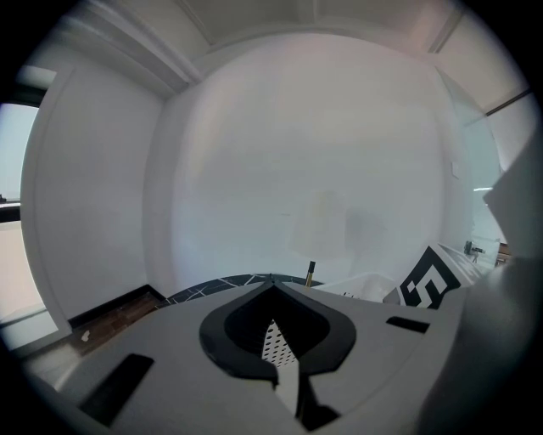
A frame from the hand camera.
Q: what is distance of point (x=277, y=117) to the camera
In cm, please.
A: 56.5 centimetres
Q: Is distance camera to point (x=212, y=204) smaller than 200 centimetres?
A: yes
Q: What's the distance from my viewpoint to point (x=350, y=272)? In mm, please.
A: 535 millimetres
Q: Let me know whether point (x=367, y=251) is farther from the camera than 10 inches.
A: yes
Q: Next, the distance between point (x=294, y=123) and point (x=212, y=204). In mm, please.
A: 614 millimetres
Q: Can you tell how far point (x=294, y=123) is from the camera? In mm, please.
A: 547 millimetres
